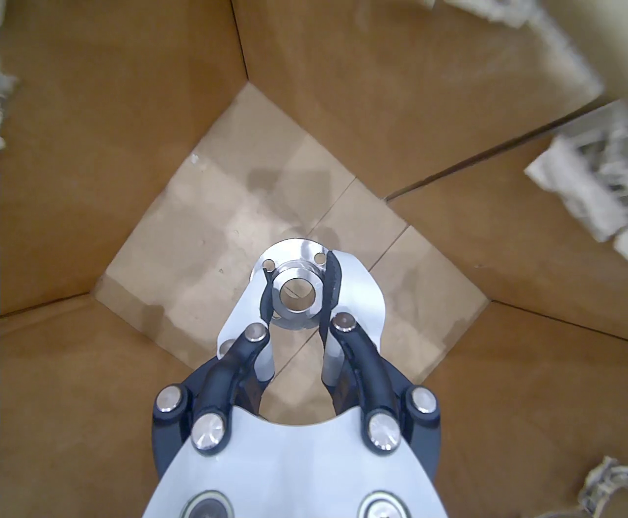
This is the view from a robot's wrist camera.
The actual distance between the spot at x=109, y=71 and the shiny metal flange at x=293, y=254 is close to 0.116 m.
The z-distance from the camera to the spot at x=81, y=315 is 0.180 m.
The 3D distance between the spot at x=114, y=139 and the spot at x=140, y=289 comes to 0.132 m.
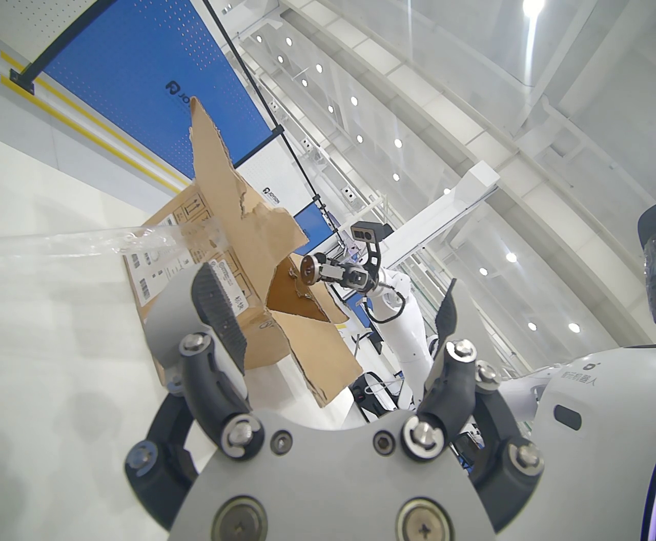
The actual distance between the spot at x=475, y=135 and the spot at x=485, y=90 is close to 0.762 m.
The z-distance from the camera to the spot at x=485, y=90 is 4.228 m.
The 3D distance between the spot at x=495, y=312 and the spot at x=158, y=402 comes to 7.574 m.
